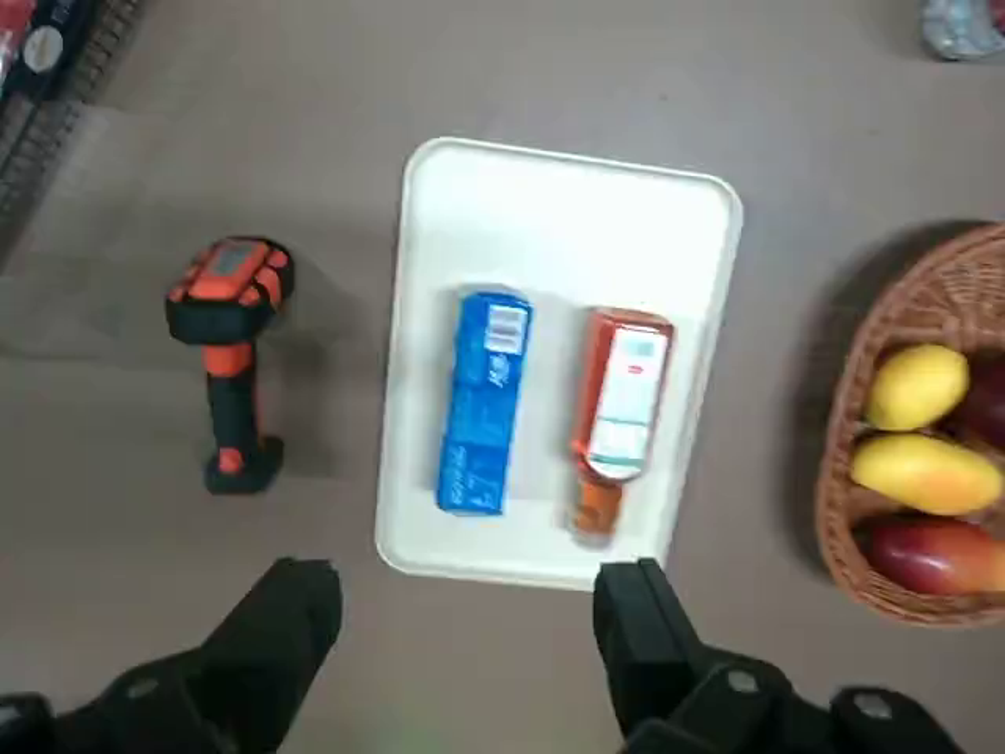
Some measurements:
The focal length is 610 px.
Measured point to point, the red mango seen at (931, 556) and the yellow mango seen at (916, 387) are 154mm apart.
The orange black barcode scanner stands 101mm high.
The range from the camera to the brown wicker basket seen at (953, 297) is 496mm.
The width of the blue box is 49mm.
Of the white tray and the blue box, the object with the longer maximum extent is the white tray.
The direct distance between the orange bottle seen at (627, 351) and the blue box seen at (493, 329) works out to 101mm.
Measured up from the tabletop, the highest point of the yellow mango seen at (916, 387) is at 60mm.
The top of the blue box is 58mm above the tabletop.
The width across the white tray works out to 270mm.
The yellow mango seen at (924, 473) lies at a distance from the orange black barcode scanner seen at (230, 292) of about 552mm.
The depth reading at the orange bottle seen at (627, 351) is 453mm.
